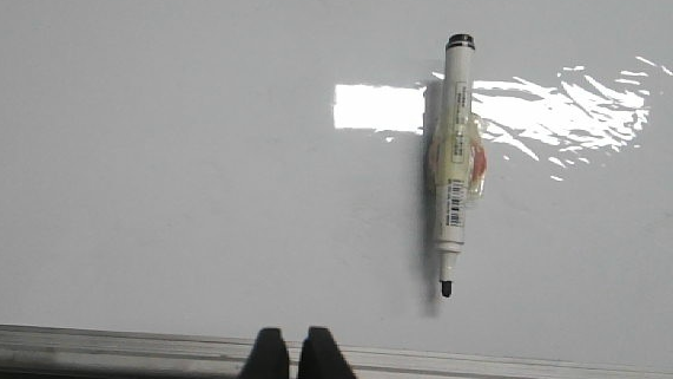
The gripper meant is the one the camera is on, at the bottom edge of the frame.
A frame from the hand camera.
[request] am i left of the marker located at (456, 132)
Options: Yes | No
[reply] Yes
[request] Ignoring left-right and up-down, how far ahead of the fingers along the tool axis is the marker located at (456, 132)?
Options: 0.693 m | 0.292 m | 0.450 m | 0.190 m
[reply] 0.190 m
